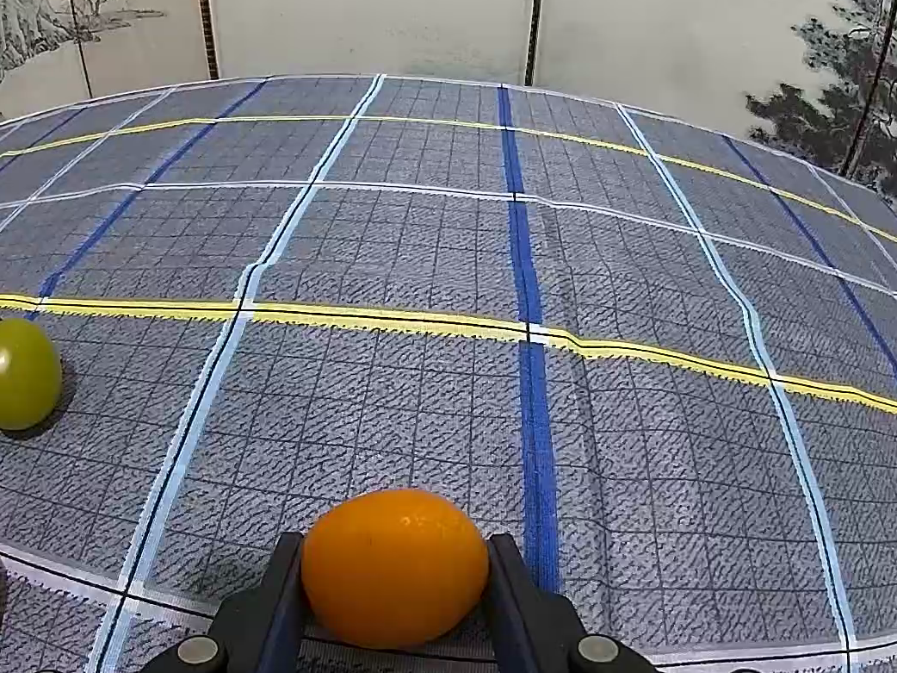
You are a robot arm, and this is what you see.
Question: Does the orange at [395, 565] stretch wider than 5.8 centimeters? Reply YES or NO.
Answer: NO

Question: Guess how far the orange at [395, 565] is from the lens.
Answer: Approximately 0.096 meters.

